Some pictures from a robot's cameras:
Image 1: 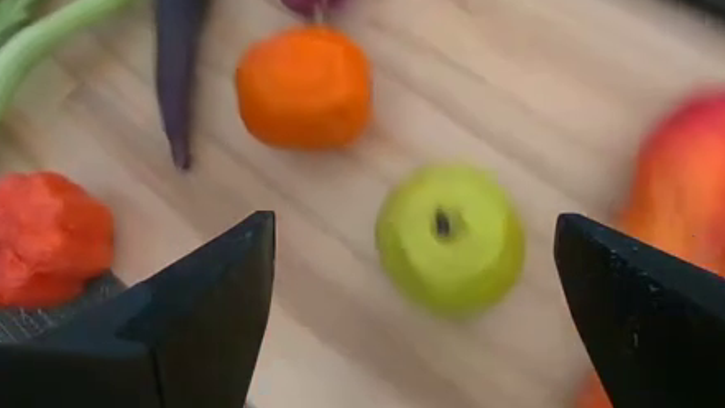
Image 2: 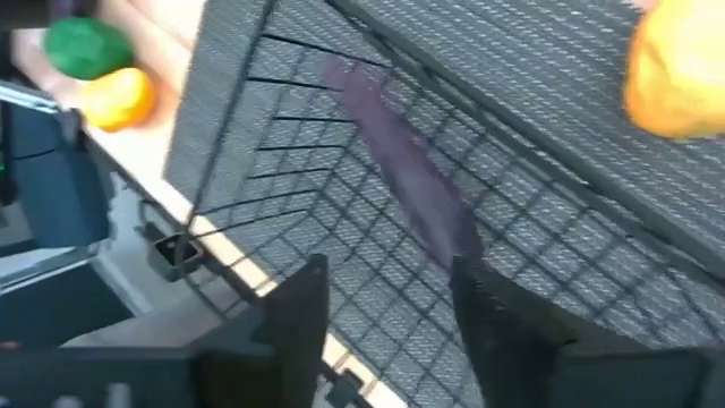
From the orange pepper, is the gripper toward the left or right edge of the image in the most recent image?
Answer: Right.
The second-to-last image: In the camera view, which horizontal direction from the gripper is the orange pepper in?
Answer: Left.
